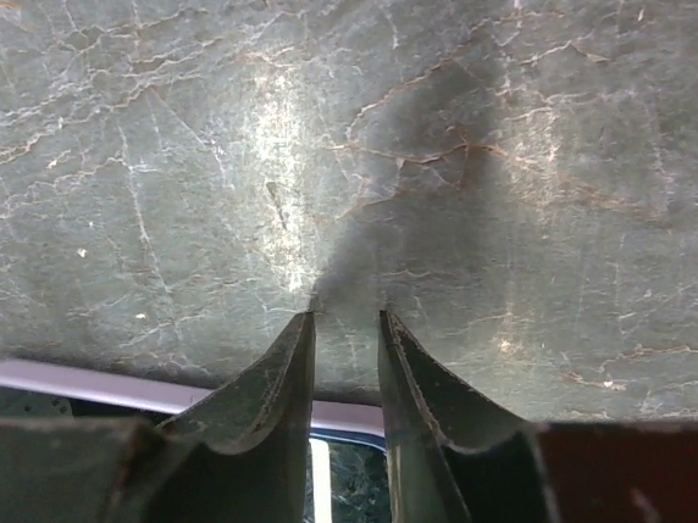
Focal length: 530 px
Question: Distance between point <42, 50> and point <558, 416> please
A: 176 mm
B: 89 mm
C: 687 mm
D: 347 mm
Answer: A: 176 mm

Question: What's the depth of point <597, 46> in this frame?
A: 115 mm
B: 205 mm
Answer: A: 115 mm

Question: If I'm looking through this camera, how far away is point <17, 189>?
A: 155 mm
B: 41 mm
C: 79 mm
D: 304 mm
Answer: A: 155 mm

Question: how far away is point <42, 50> from the camera in this shot
A: 95 mm
B: 284 mm
C: 197 mm
D: 137 mm
Answer: D: 137 mm

Question: Please give distance of point <17, 189> from point <636, 259>.
A: 262 mm
B: 174 mm
Answer: B: 174 mm

